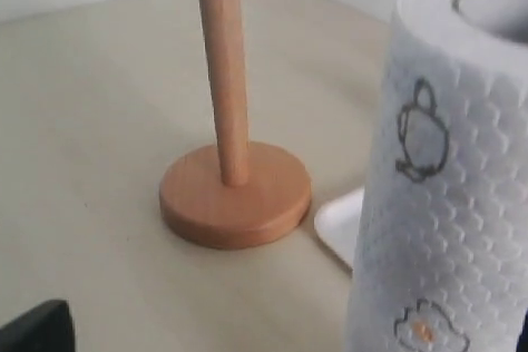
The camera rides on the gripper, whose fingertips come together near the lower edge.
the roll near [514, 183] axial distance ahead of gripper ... 14 millimetres
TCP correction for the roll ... right by 47 millimetres and up by 31 millimetres
